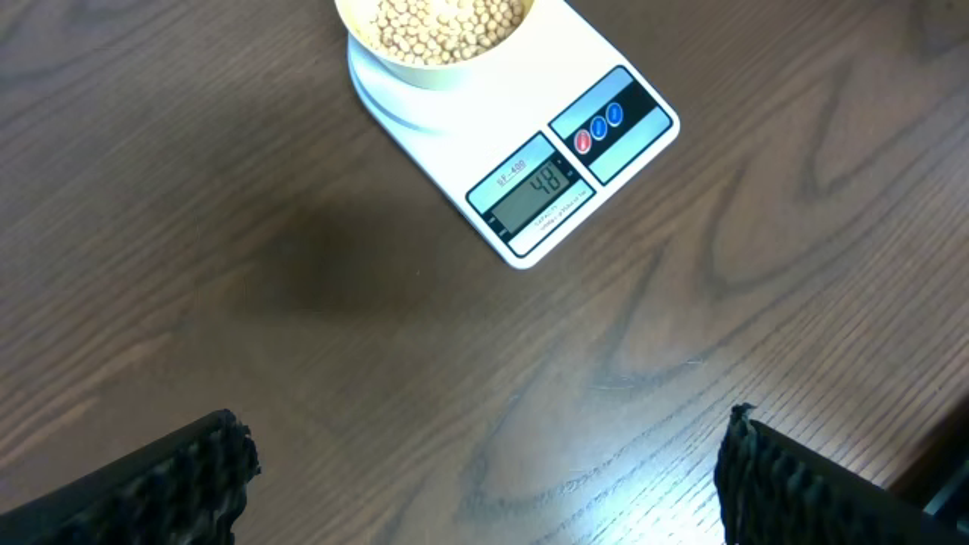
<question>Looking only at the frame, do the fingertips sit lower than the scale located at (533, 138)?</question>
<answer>Yes.</answer>
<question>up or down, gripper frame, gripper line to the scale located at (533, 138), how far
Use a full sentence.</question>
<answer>The TCP, moving up or down in the tool frame to center on the scale, needs to go 1.0 centimetres up.</answer>
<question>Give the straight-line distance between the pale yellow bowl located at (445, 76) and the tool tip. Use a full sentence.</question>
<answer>Right now, the pale yellow bowl is 23.6 centimetres from the gripper tips.</answer>
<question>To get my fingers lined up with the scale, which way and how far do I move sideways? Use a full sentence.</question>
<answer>The lateral move that lines the hand up with the scale is 2.9 centimetres to the right.</answer>
